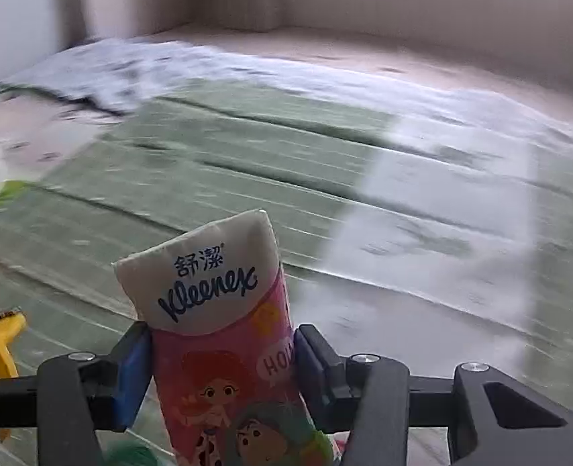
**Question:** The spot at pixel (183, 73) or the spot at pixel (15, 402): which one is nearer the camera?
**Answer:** the spot at pixel (15, 402)

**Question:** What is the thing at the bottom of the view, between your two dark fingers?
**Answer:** A Kleenex tissue pack

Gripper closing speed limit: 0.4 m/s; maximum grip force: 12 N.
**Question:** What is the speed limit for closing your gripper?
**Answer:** My gripper's closing speed limit is 0.4 m/s.

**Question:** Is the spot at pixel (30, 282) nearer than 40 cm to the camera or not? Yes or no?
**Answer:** no

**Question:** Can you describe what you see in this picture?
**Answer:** A pink and white packet with cartoon characters on it stands between two dark gripper fingers, in front of a blurry green and white patterned cloth.

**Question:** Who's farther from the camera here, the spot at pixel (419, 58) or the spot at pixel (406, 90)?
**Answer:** the spot at pixel (419, 58)

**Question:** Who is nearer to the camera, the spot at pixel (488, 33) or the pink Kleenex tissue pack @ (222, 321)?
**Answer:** the pink Kleenex tissue pack @ (222, 321)

